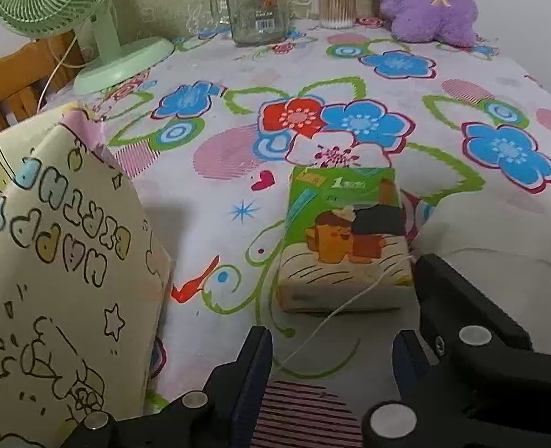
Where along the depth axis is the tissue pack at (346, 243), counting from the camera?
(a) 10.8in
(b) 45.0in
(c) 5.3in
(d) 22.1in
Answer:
c
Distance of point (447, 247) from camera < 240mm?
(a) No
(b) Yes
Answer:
b
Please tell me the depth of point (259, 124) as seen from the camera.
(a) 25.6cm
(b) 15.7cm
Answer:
a
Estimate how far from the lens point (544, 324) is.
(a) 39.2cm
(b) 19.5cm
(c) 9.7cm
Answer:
c
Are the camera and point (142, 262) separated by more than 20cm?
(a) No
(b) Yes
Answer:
a
